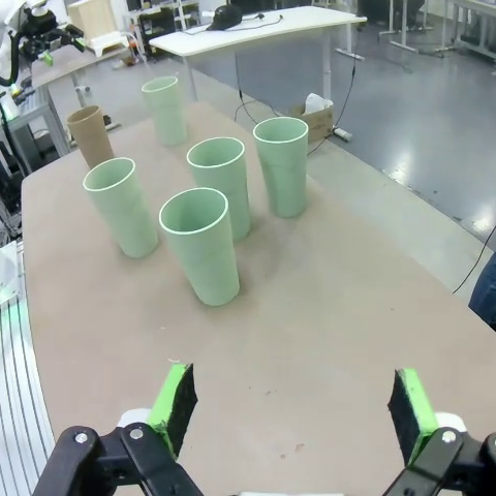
As seen in the photo, which lies farther from the camera: the brown cup at pixel (x=86, y=124) or the mint cup at pixel (x=193, y=219)?
Answer: brown cup
Can you tell whether the mint cup at pixel (x=193, y=219) is broader than 2 inches? Reply YES or NO.
Answer: YES
